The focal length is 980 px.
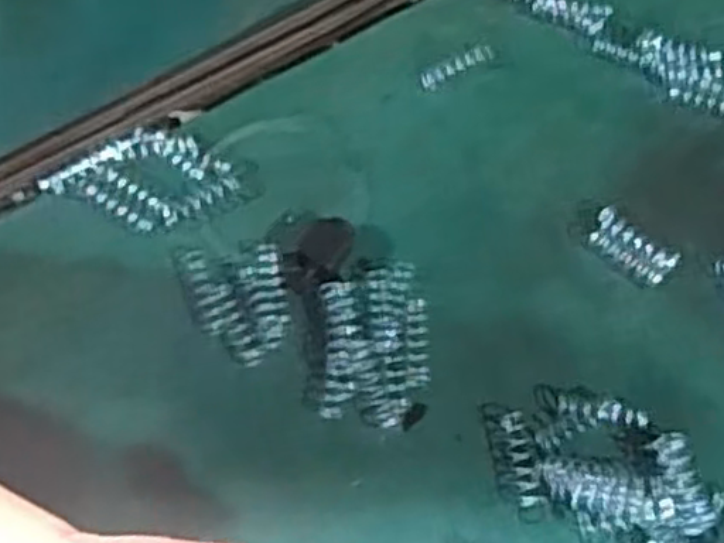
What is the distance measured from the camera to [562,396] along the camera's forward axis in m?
0.424

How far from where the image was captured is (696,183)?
475 millimetres

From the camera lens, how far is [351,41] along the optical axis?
1.635 ft

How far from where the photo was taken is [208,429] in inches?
16.31

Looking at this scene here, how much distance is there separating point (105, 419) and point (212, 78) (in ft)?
0.571

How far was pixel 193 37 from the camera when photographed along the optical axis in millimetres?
488

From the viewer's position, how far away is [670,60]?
49.3 centimetres

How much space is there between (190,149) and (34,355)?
0.116 metres

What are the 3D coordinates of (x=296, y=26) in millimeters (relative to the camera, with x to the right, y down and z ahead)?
(-34, -125, 495)

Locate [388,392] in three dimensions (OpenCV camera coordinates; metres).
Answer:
(0.011, 0.051, 0.421)

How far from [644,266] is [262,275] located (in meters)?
0.175

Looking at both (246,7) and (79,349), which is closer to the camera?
(79,349)

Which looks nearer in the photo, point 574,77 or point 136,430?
point 136,430

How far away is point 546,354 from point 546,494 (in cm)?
6.3

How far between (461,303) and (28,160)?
0.210 metres

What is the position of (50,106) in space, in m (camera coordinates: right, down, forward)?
(-0.149, -0.079, 0.468)

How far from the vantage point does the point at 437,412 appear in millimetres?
421

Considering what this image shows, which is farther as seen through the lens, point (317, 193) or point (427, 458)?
point (317, 193)

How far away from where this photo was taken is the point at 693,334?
17.38 inches

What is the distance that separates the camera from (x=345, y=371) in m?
0.422

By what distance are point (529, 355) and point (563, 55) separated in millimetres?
164
